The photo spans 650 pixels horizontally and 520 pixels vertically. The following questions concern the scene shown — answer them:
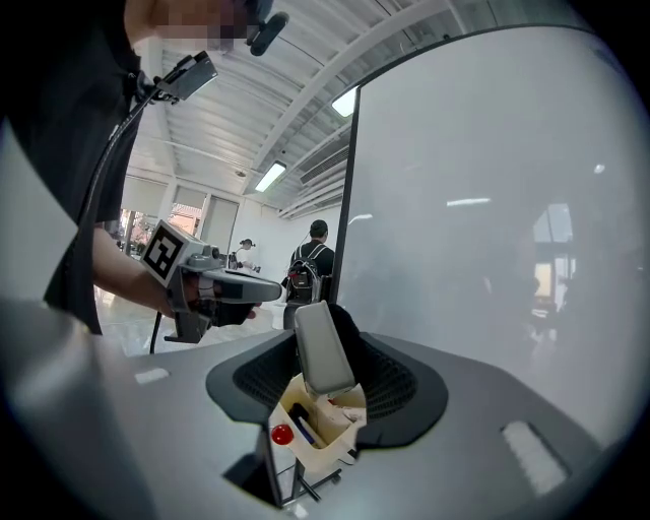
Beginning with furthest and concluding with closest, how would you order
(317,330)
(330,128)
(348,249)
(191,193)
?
(191,193) > (330,128) > (348,249) > (317,330)

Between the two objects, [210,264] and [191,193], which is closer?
[210,264]

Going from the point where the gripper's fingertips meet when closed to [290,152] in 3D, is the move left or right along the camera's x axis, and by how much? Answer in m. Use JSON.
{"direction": "left", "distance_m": 0.602}

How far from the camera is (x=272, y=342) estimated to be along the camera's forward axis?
7.5 centimetres

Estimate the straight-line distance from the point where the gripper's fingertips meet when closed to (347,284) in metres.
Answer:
0.154

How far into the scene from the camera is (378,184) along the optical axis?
9.36 inches

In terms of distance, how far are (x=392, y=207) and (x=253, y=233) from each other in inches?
189.72

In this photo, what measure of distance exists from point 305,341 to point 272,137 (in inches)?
101.52

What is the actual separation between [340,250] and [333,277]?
0.052 metres

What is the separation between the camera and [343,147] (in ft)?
6.219

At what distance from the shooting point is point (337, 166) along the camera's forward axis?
86.70 inches

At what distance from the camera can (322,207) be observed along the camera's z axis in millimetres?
3697

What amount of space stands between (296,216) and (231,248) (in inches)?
87.24

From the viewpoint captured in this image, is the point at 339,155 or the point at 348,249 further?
the point at 339,155

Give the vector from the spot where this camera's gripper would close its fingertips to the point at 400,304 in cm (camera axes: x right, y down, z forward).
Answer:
(10.3, 0.9, 7.6)

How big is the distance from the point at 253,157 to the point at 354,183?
10.507 feet

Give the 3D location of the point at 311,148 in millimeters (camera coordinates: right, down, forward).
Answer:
(-242, -1753, 2185)

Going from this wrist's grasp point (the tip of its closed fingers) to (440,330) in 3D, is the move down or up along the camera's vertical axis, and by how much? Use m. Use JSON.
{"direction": "down", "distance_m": 0.031}

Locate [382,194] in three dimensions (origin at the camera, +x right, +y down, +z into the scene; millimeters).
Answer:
(91, -100, 229)

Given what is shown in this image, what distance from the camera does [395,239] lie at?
0.665 ft

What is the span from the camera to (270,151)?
2.290m

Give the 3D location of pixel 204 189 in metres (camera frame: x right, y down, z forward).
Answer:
(-3.447, -1.906, 3.468)

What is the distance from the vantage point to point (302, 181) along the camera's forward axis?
2.877 m

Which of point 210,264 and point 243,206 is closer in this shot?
point 210,264

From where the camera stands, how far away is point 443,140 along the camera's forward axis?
0.156 metres

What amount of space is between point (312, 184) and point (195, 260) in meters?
3.325

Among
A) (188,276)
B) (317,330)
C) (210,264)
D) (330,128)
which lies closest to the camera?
(317,330)
